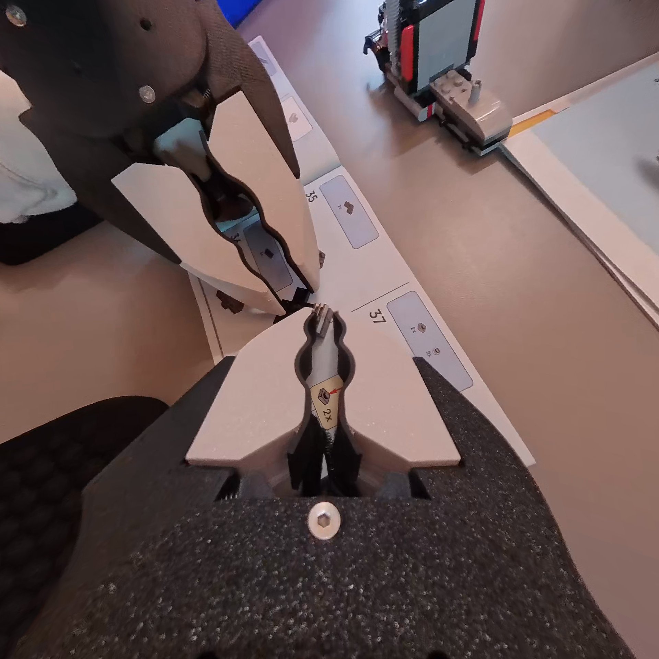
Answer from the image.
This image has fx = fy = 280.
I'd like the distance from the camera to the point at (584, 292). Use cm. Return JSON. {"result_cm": 12.7}
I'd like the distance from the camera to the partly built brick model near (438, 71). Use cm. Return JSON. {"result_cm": 16.5}
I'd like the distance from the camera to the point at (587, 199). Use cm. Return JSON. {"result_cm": 13.7}
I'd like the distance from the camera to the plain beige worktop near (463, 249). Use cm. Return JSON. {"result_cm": 14.8}
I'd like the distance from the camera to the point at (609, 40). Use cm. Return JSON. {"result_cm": 16.3}
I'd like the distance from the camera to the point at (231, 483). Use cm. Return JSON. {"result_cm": 6.1}
